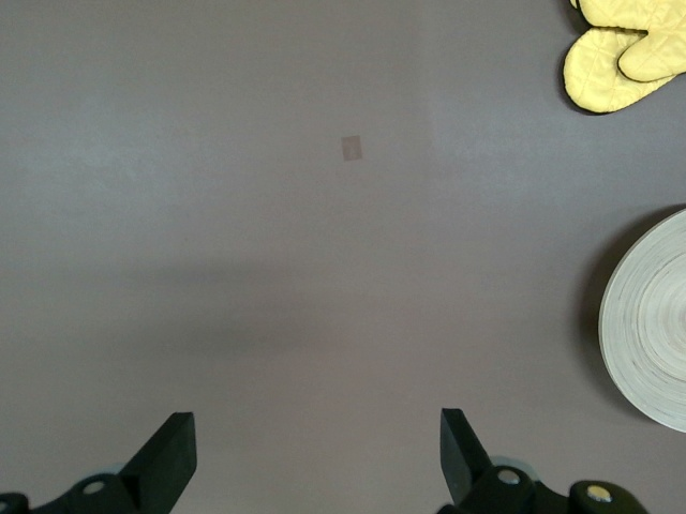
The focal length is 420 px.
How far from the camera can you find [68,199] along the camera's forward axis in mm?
559

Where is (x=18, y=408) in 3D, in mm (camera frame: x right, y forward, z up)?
(-484, 609, -217)

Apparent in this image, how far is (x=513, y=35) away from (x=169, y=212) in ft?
1.607

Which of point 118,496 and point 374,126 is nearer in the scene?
point 118,496

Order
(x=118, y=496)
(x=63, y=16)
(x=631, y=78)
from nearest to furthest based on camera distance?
(x=118, y=496) < (x=631, y=78) < (x=63, y=16)

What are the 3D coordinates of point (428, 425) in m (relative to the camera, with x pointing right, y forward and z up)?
(0.114, 0.579, -0.230)

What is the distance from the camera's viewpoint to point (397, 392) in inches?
22.59

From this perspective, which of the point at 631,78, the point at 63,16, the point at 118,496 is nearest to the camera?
the point at 118,496

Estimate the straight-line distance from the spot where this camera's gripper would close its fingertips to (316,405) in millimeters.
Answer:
442

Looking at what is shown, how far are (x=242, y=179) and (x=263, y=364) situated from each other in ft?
0.835

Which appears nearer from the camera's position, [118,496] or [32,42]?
[118,496]

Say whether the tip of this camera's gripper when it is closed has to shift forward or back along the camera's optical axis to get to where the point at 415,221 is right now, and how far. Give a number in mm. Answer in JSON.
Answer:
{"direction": "forward", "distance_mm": 374}

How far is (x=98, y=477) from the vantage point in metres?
0.108

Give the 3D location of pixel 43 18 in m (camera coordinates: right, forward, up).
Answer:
(-0.386, 0.526, 0.309)

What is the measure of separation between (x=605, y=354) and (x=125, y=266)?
63.5cm

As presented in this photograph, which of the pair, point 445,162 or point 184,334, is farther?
point 184,334

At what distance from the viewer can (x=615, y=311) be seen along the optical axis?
0.508m

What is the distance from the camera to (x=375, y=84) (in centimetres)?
51.7

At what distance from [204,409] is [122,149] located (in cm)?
37.6

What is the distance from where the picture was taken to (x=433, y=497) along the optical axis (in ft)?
1.951

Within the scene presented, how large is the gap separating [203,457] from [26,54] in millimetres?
597

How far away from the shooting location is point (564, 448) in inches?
22.59

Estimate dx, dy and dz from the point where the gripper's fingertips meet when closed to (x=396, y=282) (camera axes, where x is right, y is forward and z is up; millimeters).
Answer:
(76, 387, 35)

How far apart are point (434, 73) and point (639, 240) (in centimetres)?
31.7

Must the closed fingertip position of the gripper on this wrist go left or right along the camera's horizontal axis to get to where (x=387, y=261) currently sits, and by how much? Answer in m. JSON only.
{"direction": "right", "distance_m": 0.064}

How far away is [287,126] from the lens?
53.0cm

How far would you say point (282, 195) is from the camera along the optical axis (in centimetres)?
54.2
